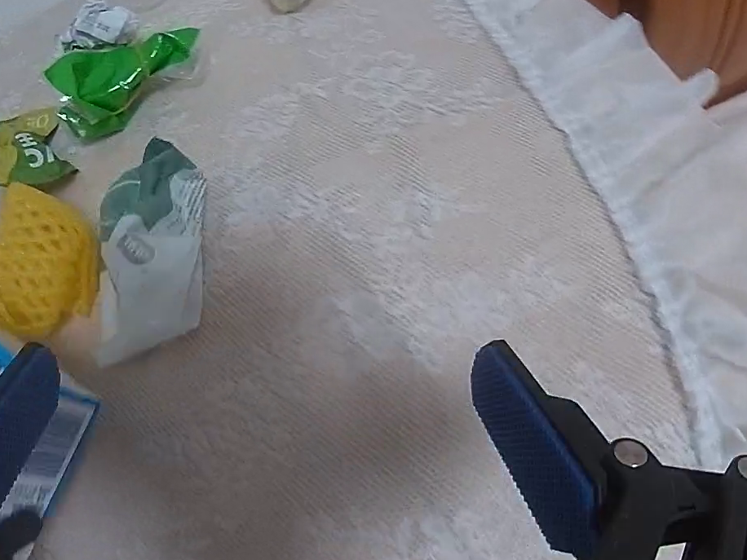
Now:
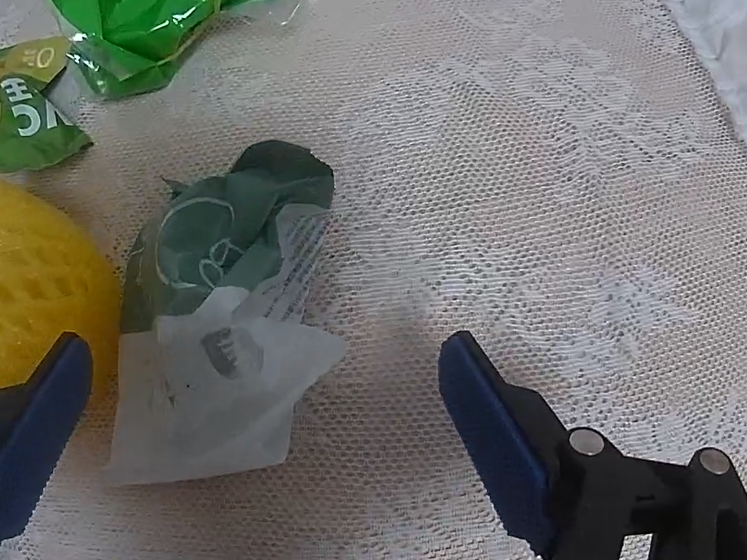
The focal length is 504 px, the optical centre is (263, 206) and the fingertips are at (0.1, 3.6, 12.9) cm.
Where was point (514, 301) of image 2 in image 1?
[337, 215]
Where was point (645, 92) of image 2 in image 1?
[443, 74]
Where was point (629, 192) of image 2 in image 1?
[424, 139]
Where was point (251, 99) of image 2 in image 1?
[175, 129]
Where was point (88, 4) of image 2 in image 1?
[68, 79]
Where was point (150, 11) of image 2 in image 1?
[107, 81]
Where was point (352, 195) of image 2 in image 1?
[236, 173]
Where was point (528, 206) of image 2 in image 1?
[347, 160]
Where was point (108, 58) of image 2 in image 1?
[83, 110]
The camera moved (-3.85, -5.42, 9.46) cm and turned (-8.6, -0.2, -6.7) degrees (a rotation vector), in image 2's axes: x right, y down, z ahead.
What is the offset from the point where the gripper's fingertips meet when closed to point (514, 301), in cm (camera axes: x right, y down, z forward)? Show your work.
In image 1: (337, 215)
Lens distortion: too large to triangulate
Estimated depth: about 13.5 cm
Right of the camera: about 7.5 cm
Down from the camera: about 2.8 cm
From the fingertips = (right, down, depth) - fingertips = (7.5, 2.8, 13.5) - (0.1, 3.6, 12.9) = (7.4, -0.8, 0.6) cm
Between the fingers? no
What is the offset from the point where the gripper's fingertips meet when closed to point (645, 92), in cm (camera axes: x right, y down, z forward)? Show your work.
In image 1: (443, 74)
Lens distortion: too large to triangulate
Estimated depth: about 15.0 cm
Right of the camera: about 14.8 cm
Down from the camera: about -4.4 cm
From the fingertips = (right, down, depth) - fingertips = (14.8, -4.4, 15.0) - (0.1, 3.6, 12.9) = (14.7, -8.0, 2.1) cm
Between the fingers? no
